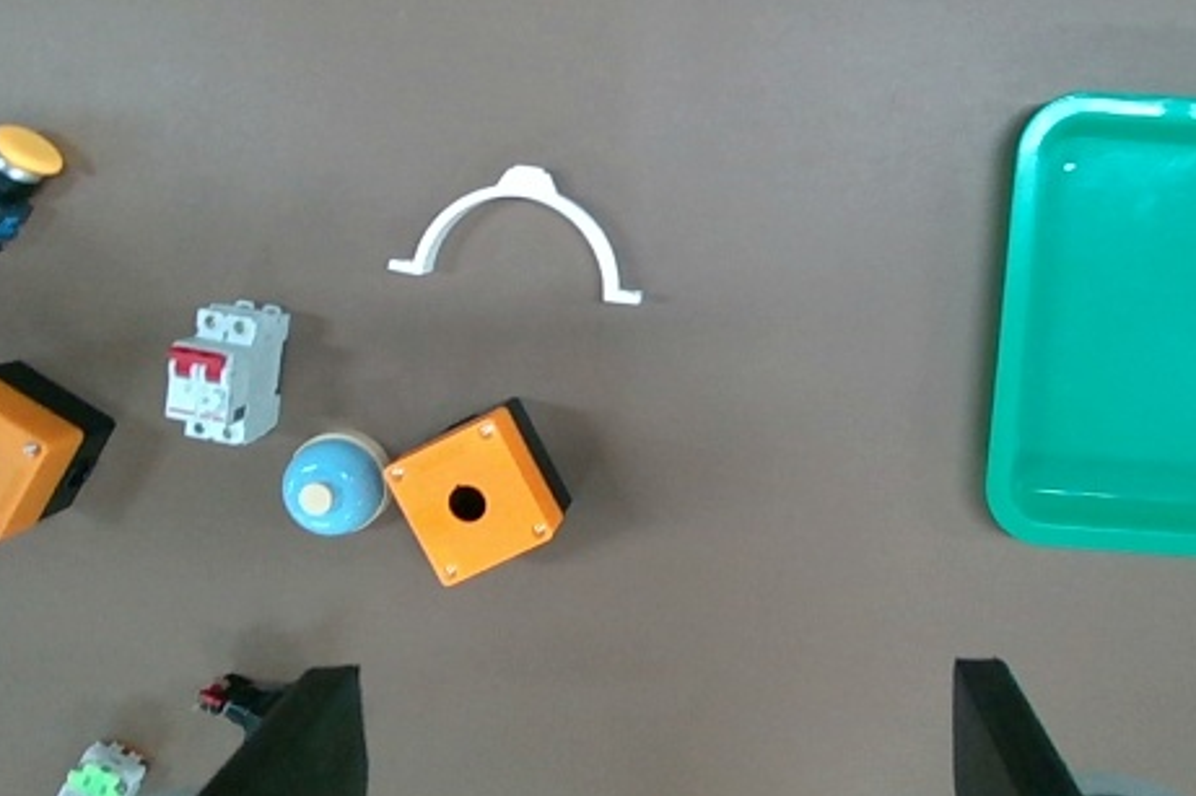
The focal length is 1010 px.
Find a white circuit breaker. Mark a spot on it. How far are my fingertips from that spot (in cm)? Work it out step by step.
Where the fingertips would meet: pixel (658, 680), depth ≈ 16.4 cm
White circuit breaker: pixel (227, 369), depth ≈ 56.1 cm
Forward = object depth − fingertip depth = 56.1 − 16.4 = 39.7 cm
Right of the fingertips ≈ -26.9 cm
Down from the fingertips ≈ -2.9 cm
Straight-line distance = √(forward² + right² + down²) = √(39.7² + (-26.9)² + (-2.9)²) = 48.0 cm
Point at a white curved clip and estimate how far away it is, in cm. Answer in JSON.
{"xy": [530, 182], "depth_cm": 59.3}
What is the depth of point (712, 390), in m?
0.618
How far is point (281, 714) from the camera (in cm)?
13.2
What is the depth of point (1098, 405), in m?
0.607
